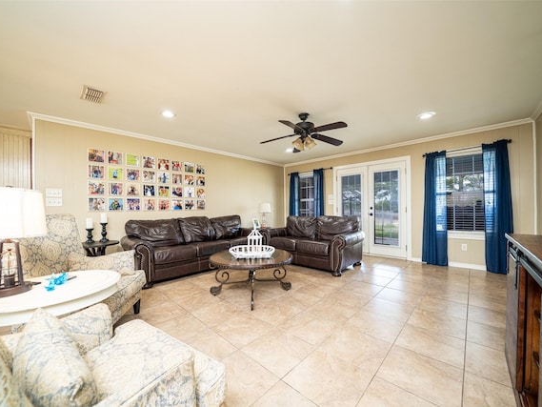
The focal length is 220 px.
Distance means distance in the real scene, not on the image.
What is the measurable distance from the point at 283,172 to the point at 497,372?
596cm

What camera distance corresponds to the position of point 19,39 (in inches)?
71.0

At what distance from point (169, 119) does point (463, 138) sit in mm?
4993

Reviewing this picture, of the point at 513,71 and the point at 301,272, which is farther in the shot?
the point at 301,272

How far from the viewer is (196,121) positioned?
347cm

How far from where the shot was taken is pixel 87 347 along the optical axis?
3.56 feet

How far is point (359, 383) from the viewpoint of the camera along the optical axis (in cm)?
145

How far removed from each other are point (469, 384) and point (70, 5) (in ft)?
11.7

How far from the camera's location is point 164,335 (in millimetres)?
1129

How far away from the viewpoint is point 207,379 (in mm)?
963

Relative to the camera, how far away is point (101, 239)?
3.64 m

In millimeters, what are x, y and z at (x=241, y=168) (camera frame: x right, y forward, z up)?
(-745, 5825, 919)

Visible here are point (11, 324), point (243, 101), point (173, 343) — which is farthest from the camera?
point (243, 101)

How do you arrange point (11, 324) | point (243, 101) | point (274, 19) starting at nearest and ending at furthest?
point (11, 324) < point (274, 19) < point (243, 101)

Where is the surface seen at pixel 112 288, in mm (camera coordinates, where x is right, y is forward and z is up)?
(-1115, 1627, -599)

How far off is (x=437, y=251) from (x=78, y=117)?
20.8 feet

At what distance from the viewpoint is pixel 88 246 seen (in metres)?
3.22

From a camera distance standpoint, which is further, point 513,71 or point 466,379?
point 513,71

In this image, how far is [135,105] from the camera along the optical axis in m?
2.93

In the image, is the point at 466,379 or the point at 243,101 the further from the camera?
the point at 243,101

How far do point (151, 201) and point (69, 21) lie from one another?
10.1 ft

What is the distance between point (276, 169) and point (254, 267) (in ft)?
15.0

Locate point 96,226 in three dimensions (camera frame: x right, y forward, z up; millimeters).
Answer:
(-2838, 3759, -369)
